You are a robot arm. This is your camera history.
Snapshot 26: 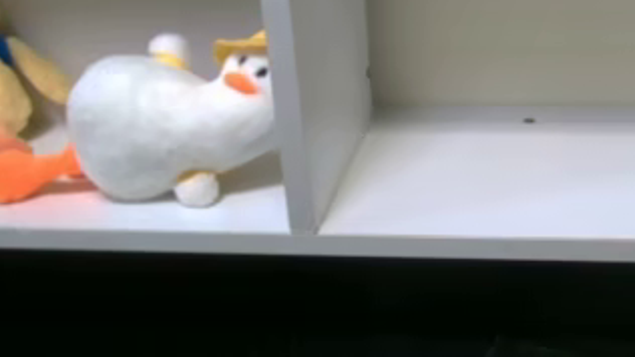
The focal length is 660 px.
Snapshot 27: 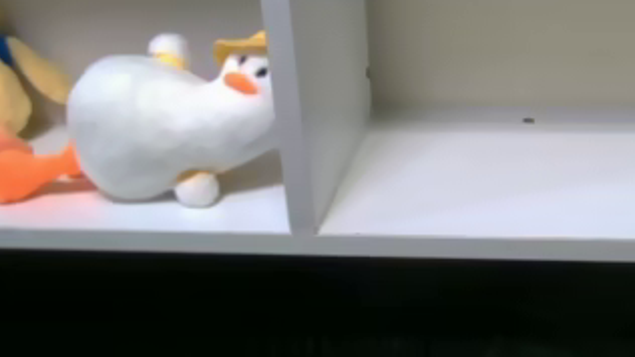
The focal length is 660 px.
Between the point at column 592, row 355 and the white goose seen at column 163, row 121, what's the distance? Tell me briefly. Just about 26.1 cm.
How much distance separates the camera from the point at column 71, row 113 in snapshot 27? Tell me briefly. Estimated at 37.2 cm.
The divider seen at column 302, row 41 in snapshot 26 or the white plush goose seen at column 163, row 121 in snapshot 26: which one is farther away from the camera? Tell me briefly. The white plush goose, I'd say.
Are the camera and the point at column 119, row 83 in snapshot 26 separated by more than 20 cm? yep
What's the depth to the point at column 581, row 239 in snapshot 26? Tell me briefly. It's 28.7 cm away.
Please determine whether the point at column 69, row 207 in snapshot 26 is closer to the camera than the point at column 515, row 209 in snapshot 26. nope
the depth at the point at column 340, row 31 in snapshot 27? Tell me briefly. It's roughly 38.1 cm from the lens.
